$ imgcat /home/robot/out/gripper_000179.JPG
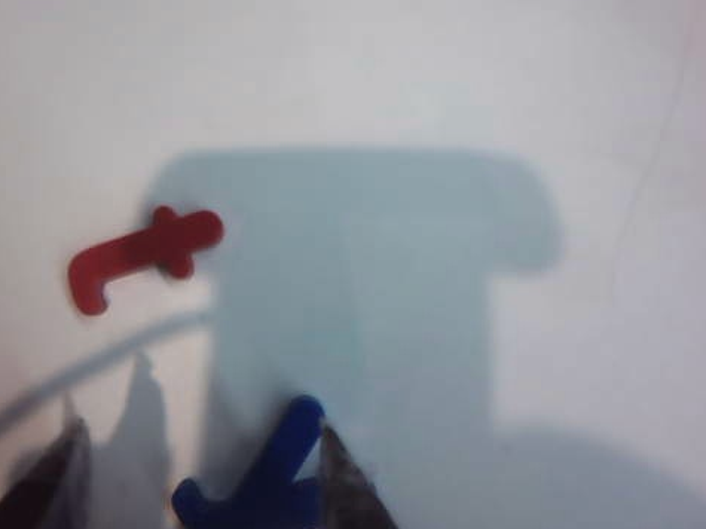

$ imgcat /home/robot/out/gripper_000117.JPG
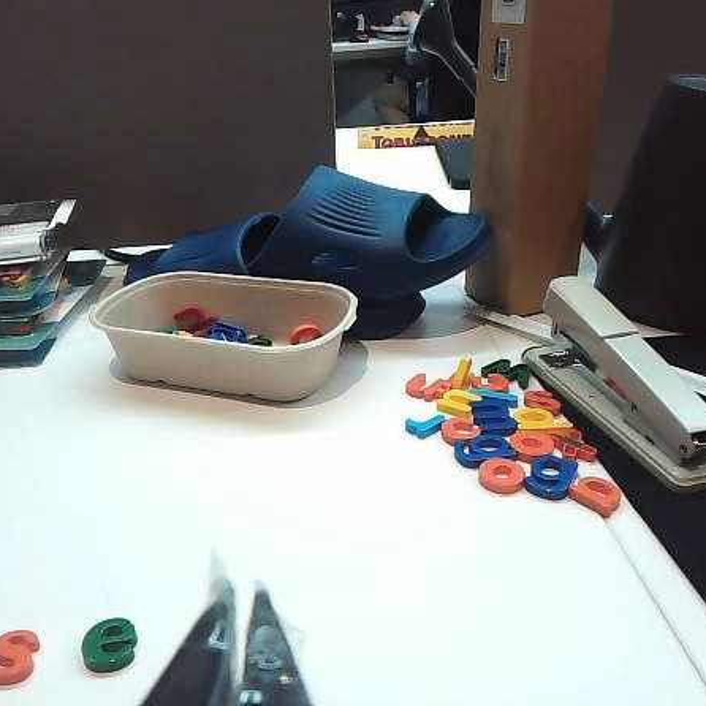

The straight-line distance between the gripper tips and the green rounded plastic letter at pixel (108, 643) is 24.2 centimetres.
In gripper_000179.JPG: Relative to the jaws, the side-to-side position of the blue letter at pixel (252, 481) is 0.6 centimetres right.
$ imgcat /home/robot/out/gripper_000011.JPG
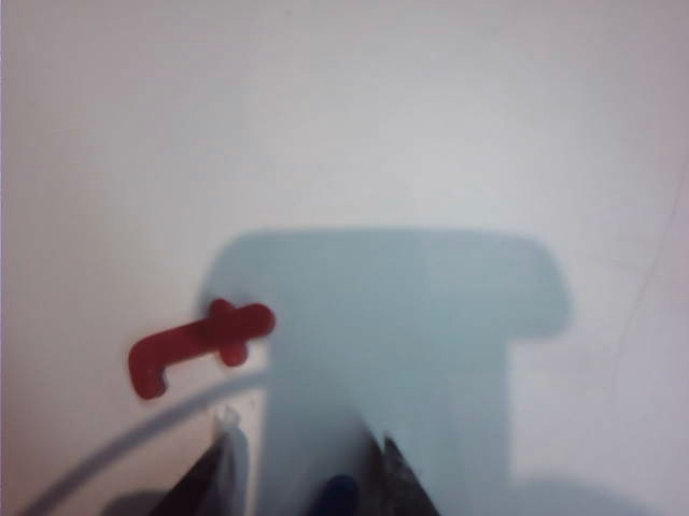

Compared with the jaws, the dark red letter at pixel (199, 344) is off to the left.
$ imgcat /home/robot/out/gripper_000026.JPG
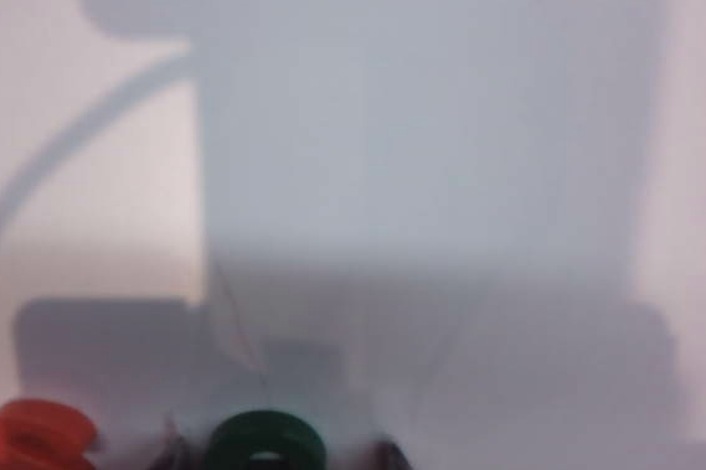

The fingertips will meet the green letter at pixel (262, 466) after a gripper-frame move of 0.4 centimetres left, 0.5 centimetres down and 0.1 centimetres forward.
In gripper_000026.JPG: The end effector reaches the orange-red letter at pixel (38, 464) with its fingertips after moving 4.2 centimetres left, 0.3 centimetres down and 0.1 centimetres back.
